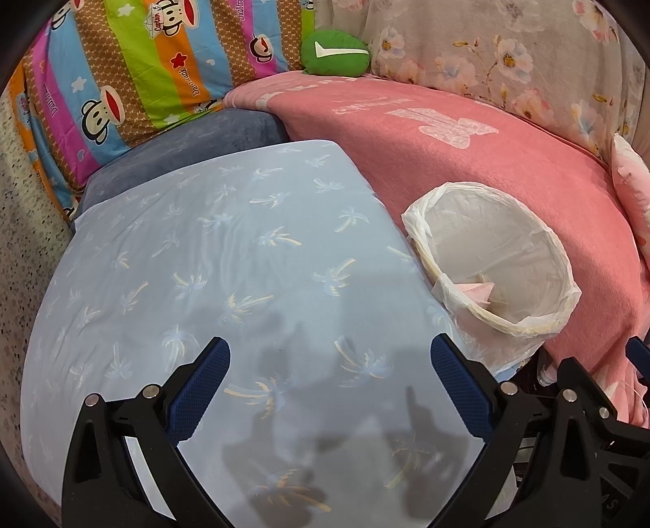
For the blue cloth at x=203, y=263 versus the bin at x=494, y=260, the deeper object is the bin.
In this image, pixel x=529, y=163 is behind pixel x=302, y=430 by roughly 20.7 cm.
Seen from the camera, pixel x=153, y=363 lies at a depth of 18.2 cm.
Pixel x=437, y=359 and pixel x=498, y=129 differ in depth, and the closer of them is pixel x=437, y=359.
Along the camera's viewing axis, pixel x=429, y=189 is 41.7 cm out.
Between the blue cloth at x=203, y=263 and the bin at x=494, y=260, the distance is 45.3 cm.
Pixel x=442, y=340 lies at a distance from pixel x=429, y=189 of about 38.3 cm.
